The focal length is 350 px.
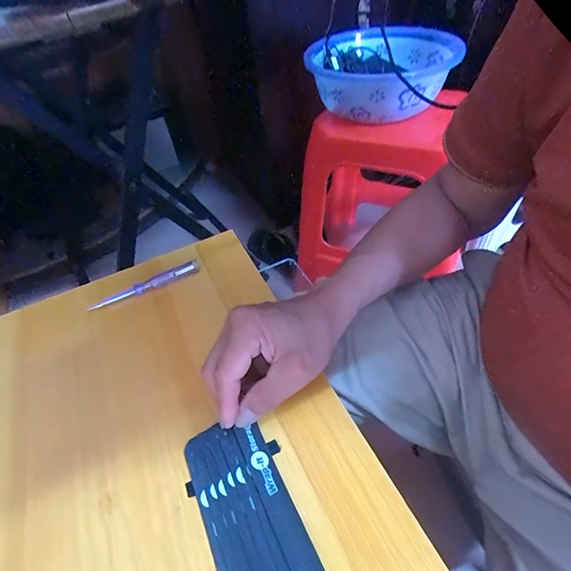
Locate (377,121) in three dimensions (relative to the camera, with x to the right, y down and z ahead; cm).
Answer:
(17.9, -31.9, 68.8)

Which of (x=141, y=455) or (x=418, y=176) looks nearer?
(x=141, y=455)

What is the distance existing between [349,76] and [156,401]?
0.621 metres

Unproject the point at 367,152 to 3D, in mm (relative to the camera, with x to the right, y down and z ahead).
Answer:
(168, -272, 723)

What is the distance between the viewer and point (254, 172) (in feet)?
3.466

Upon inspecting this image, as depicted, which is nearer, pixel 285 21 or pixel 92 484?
pixel 92 484

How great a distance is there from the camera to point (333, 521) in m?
0.240

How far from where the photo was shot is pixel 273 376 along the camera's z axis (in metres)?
0.266

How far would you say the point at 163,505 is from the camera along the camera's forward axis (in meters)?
0.253

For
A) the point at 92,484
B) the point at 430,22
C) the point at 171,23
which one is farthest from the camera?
the point at 430,22

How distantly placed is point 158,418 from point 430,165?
2.332 ft

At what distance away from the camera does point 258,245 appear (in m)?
1.176

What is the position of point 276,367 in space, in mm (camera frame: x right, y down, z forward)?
(-7, 61, 265)

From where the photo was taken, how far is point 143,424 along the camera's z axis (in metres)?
0.301

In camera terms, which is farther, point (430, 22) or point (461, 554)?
point (430, 22)

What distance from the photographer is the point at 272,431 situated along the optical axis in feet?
0.909

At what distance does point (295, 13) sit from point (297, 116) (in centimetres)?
25.6

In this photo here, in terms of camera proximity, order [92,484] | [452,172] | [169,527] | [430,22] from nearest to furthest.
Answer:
[169,527] < [92,484] < [452,172] < [430,22]

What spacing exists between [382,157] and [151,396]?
63.5cm

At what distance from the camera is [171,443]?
11.29 inches

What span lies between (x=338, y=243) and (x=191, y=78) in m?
0.740

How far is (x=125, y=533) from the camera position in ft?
0.801

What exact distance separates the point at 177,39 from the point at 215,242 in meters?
0.282
